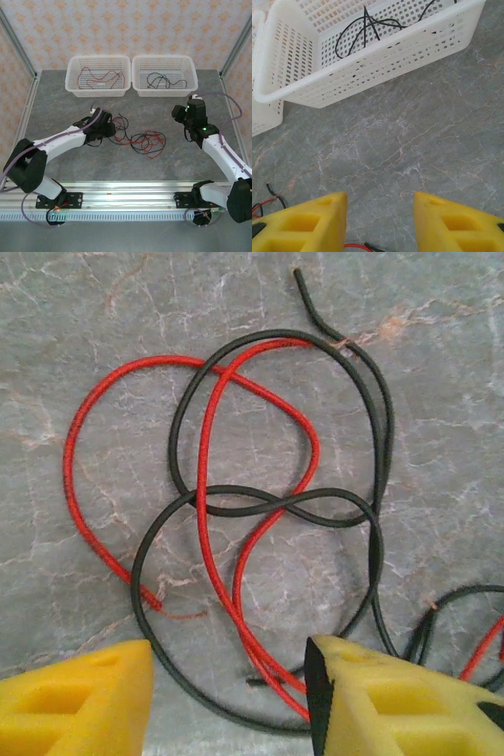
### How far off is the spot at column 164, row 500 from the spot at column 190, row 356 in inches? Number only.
2.2

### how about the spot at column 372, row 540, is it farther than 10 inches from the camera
no

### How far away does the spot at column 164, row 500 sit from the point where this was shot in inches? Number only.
6.0

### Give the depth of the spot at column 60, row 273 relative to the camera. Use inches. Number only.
5.6

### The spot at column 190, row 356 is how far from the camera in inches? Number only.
6.2

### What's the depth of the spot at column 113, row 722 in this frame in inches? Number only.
2.6

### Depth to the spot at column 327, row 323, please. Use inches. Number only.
7.1

